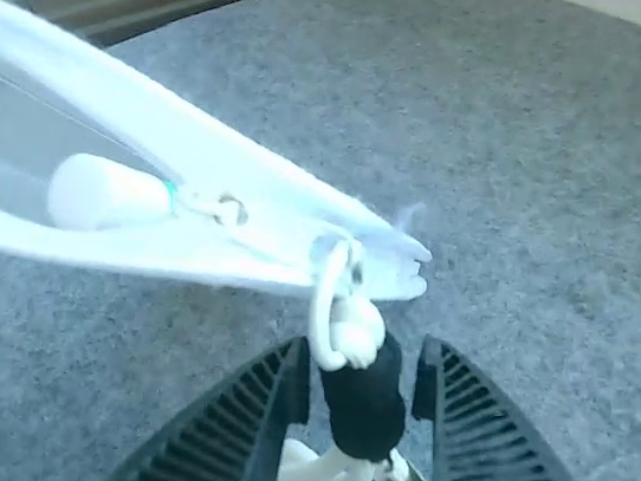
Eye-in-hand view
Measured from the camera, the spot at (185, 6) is 59.7 cm away.
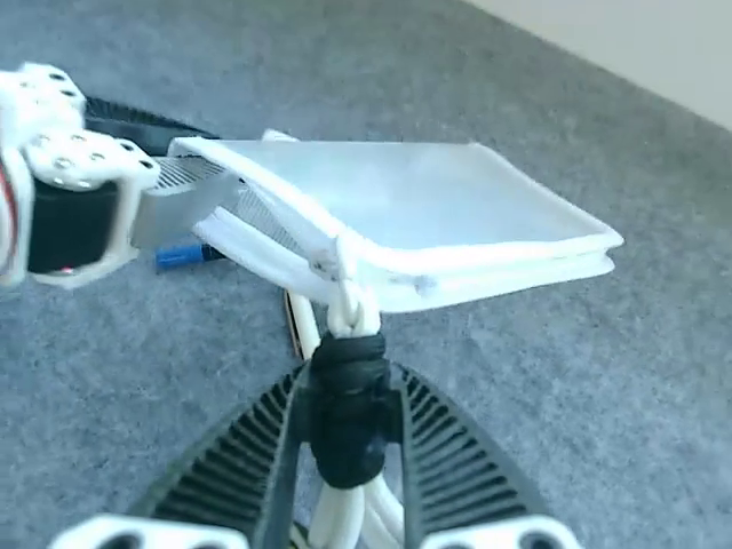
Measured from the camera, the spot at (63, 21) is 40.6 cm away.
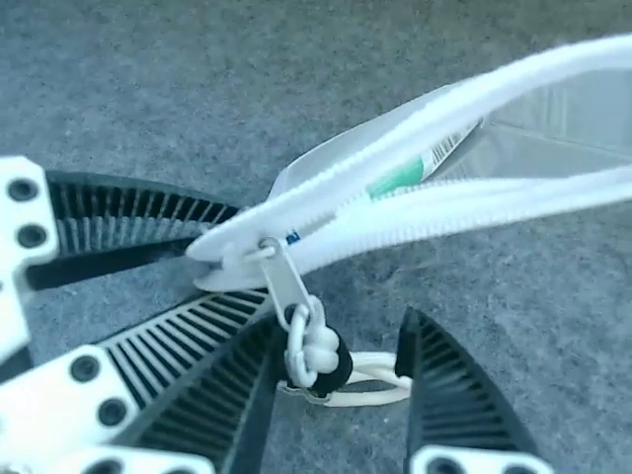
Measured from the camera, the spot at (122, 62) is 37.5 cm away.
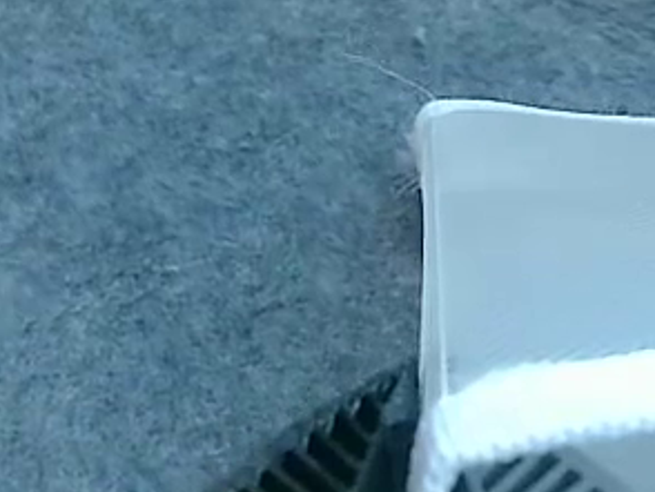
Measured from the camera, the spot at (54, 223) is 33.8 cm away.
